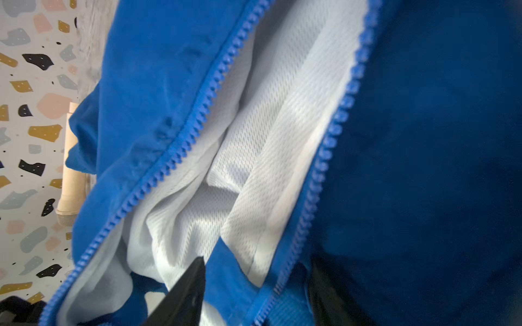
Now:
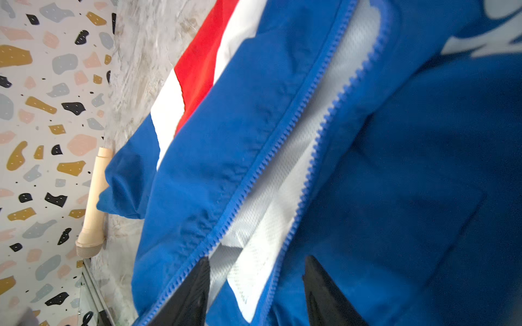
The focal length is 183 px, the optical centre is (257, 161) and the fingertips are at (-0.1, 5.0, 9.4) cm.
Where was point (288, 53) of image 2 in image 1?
out of view
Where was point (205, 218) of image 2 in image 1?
[166, 125]
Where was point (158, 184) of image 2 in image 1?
[104, 89]
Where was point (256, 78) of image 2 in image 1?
out of view
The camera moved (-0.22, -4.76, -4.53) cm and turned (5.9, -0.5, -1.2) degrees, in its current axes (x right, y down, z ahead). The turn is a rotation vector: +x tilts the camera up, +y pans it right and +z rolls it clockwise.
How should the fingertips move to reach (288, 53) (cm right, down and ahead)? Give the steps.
Match in image 1: out of view, so can't triangulate
Estimated depth ≈ 12.0 cm
Right of the camera ≈ 2.0 cm
Down from the camera ≈ -6.6 cm
From the fingertips = (right, down, depth) - fingertips = (2.0, -6.6, 12.0) - (-0.1, 5.0, 9.4) = (2.1, -11.6, 2.6) cm
Would the fingertips close on that exact spot? no
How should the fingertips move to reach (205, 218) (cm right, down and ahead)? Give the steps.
Match in image 1: (166, 125)
Lens distortion: small
With the camera's turn undone = (166, 125) rotated by (-5.9, 0.5, 1.2) degrees = (170, 143)
Parallax in y = 143 - 218 = -75 px
Pixels from centre = 143 - 161 = -18 px
Depth = (focal length × move down - pixels from centre × move ahead) / parallax = (183 × (-4.76) - (-18) × (-4.53)) / (-75) = (-871.08 - 81.54) / (-75) = -952.62 / (-75) = 12.7 cm
Right of the camera ≈ -3.6 cm
Down from the camera ≈ 3.7 cm
From the fingertips = (right, down, depth) - fingertips = (-3.6, 3.7, 12.7) - (-0.1, 5.0, 9.4) = (-3.5, -1.3, 3.3) cm
Would the fingertips close on that exact spot? no
